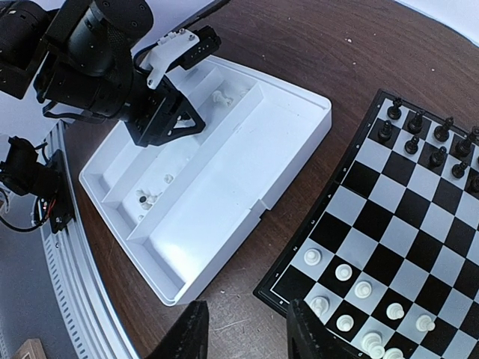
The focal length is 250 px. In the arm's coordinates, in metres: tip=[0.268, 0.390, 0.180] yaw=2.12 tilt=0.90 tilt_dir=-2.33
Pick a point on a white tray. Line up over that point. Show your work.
White tray: pixel (232, 170)
Spot straight below the gripper: (297, 298)
Error right in the image ≈ -0.066 m
Error up in the image ≈ 0.152 m
Image right, in the arm's axes = (cos(yaw), sin(yaw)) = (cos(2.12), sin(2.12)) = (-0.522, 0.853)
Image up, in the arm's axes = (-sin(yaw), cos(yaw)) = (-0.853, -0.522)
Move = error right · image right + error up · image up = -0.066 · (-0.522, 0.853) + 0.152 · (-0.853, -0.522) = (-0.095, -0.136) m
Goal = tip + move = (0.268, 0.390) + (-0.095, -0.136) = (0.173, 0.254) m
Distance to move = √((-0.095)² + (-0.136)²) = 0.166 m
Lined up to begin with (within 0.02 m)? 0.166 ≥ 0.02, so no
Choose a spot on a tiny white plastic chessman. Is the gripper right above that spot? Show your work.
Tiny white plastic chessman: pixel (313, 254)
Spot straight below the gripper: (297, 298)
Error right in the image ≈ 0.021 m
Error up in the image ≈ 0.041 m
Image right, in the arm's axes = (cos(yaw), sin(yaw)) = (cos(2.12), sin(2.12)) = (-0.522, 0.853)
Image up, in the arm's axes = (-sin(yaw), cos(yaw)) = (-0.853, -0.522)
Move = error right · image right + error up · image up = 0.021 · (-0.522, 0.853) + 0.041 · (-0.853, -0.522) = (-0.046, -0.003) m
Goal = tip + move = (0.268, 0.390) + (-0.046, -0.003) = (0.222, 0.387) m
Distance to move = √((-0.046)² + (-0.003)²) = 0.046 m
Lined up (within 0.02 m)? 0.046 ≥ 0.02, so no
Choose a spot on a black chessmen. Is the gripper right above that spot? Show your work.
Black chessmen: pixel (441, 132)
Spot straight below the gripper: (297, 298)
Error right in the image ≈ 0.187 m
Error up in the image ≈ 0.147 m
Image right, in the arm's axes = (cos(yaw), sin(yaw)) = (cos(2.12), sin(2.12)) = (-0.522, 0.853)
Image up, in the arm's axes = (-sin(yaw), cos(yaw)) = (-0.853, -0.522)
Move = error right · image right + error up · image up = 0.187 · (-0.522, 0.853) + 0.147 · (-0.853, -0.522) = (-0.223, 0.083) m
Goal = tip + move = (0.268, 0.390) + (-0.223, 0.083) = (0.045, 0.473) m
Distance to move = √((-0.223)² + 0.083²) = 0.238 m
Lined up (within 0.02 m)? 0.238 ≥ 0.02, so no
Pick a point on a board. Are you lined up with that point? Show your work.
Board: pixel (393, 217)
Spot straight below the gripper: (297, 298)
Error right in the image ≈ 0.105 m
Error up in the image ≈ 0.067 m
Image right, in the arm's axes = (cos(yaw), sin(yaw)) = (cos(2.12), sin(2.12)) = (-0.522, 0.853)
Image up, in the arm's axes = (-sin(yaw), cos(yaw)) = (-0.853, -0.522)
Move = error right · image right + error up · image up = 0.105 · (-0.522, 0.853) + 0.067 · (-0.853, -0.522) = (-0.112, 0.055) m
Goal = tip + move = (0.268, 0.390) + (-0.112, 0.055) = (0.156, 0.445) m
Distance to move = √((-0.112)² + 0.055²) = 0.125 m
Lined up (within 0.02 m)? 0.125 ≥ 0.02, so no
